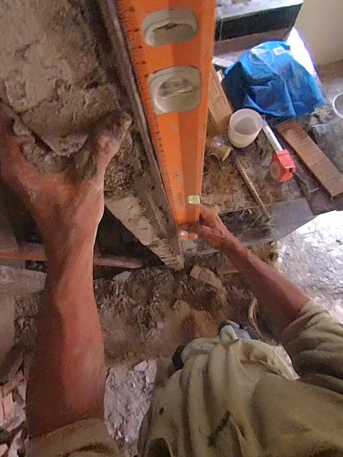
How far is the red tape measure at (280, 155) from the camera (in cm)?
64.9
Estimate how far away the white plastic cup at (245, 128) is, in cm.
67.6
